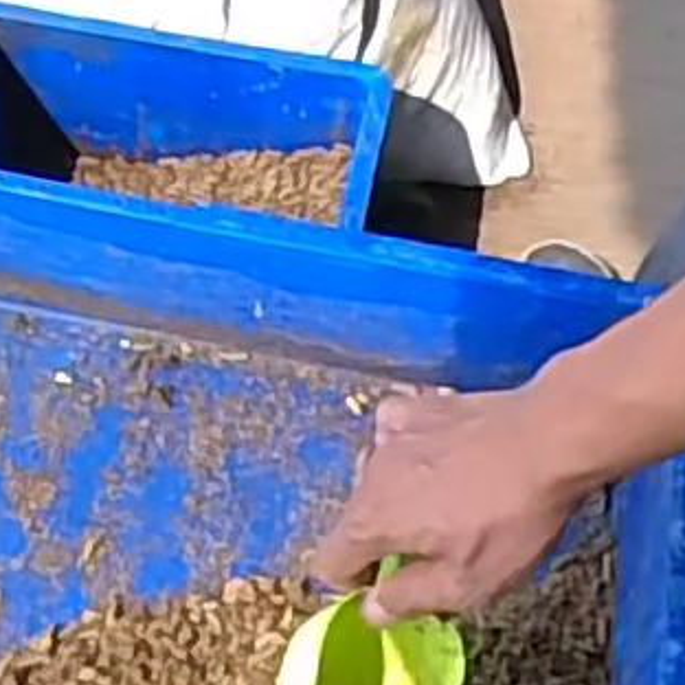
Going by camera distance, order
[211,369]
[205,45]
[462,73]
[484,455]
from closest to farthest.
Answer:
[484,455] → [211,369] → [205,45] → [462,73]

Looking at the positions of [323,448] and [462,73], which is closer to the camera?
[323,448]

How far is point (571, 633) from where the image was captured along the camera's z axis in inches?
29.06

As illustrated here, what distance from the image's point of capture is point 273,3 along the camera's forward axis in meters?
1.044

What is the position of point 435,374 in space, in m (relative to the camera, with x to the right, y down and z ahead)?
(0.055, 0.018, 0.803)

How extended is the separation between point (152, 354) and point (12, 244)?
4.23 inches

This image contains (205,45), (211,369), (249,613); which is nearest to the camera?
(249,613)

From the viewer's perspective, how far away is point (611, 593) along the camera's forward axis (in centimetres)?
75.6

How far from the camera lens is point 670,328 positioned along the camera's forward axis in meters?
0.470

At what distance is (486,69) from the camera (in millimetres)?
1144

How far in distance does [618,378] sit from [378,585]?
0.157 meters

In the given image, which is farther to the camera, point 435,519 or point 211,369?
point 211,369

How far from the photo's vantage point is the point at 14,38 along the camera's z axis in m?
1.025

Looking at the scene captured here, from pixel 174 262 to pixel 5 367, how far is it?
131mm

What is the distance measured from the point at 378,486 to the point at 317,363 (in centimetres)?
26.6

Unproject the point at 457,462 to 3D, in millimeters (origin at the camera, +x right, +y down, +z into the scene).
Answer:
(46, 47, 542)

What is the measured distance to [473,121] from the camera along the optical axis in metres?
1.122

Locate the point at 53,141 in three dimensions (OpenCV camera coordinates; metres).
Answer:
(-0.234, -0.163, 1.088)

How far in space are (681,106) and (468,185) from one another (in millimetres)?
236

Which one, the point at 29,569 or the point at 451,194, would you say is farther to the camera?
the point at 451,194

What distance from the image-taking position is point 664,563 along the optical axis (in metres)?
0.655

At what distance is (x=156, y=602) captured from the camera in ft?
2.411
